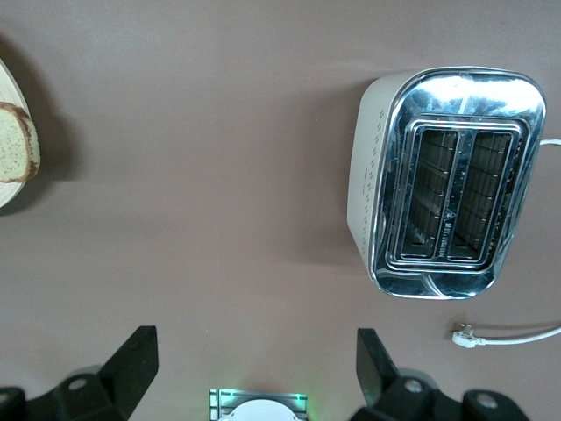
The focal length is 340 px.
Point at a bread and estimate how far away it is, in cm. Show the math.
Location: (20, 157)
Edge pixels: (20, 108), (20, 181)
Size in the image = 181 − 108 = 73 px
Physical size ≈ 10.1 cm
Distance from the camera = focal length × physical size / size in the image = 340 × 10.1 / 73 = 47.0 cm
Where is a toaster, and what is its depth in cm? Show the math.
Location: (447, 144)
Edge pixels: (428, 298), (456, 68)
Size in the image = √((456 − 428)² + (298 − 68)²) = 232 px
Physical size ≈ 24.2 cm
Distance from the camera = focal length × physical size / size in the image = 340 × 24.2 / 232 = 35.5 cm
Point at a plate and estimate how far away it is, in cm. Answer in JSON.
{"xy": [6, 196], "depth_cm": 49.9}
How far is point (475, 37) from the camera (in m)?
0.455
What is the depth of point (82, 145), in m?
0.513
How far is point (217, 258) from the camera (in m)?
0.573
